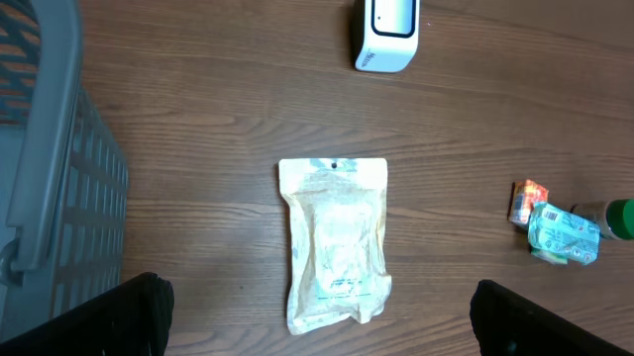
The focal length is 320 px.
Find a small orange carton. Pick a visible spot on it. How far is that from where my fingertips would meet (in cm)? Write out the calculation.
Where the fingertips would meet: pixel (315, 292), depth ≈ 9.5 cm
Small orange carton: pixel (529, 192), depth ≈ 53.8 cm
Ahead = object depth - fingertip depth = 53.8 - 9.5 = 44.3 cm
Right of the fingertips ≈ 35.7 cm
Down from the fingertips ≈ -1.1 cm
Distance = sqrt(ahead^2 + right^2 + down^2) = sqrt(44.3^2 + 35.7^2 + (-1.1)^2) = 56.9 cm
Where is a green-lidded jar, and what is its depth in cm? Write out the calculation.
Pixel: (610, 214)
Opposite edges: (602, 202), (602, 236)
Size in the image = 236 - 202 = 34 px
Actual size ≈ 5.8 cm
Depth = focal length * actual size / size in the image = 320 * 5.8 / 34 = 54.6 cm
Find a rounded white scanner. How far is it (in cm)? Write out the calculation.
Pixel: (383, 18)
Opposite edges: (352, 36), (418, 36)
Size in the image = 418 - 352 = 66 px
Actual size ≈ 10.0 cm
Depth = focal length * actual size / size in the image = 320 * 10.0 / 66 = 48.5 cm
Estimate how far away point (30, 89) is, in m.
0.275
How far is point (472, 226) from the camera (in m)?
0.528
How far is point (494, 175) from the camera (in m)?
0.559
